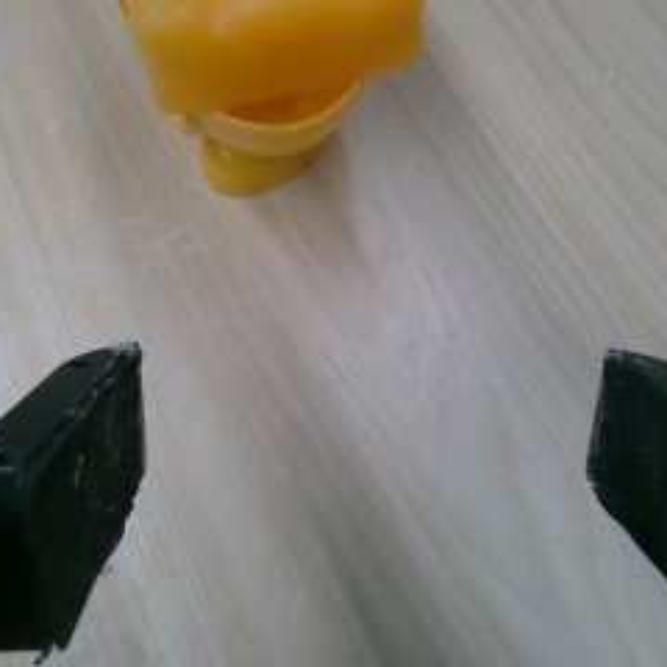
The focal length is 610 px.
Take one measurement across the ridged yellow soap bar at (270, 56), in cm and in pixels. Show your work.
Physical span ≈ 6.8 cm
Edges: (145, 56), (412, 56)
Span in pixels = 412 − 145 = 267 px
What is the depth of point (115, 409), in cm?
8.3
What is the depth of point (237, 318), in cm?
19.8
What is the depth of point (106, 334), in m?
0.20
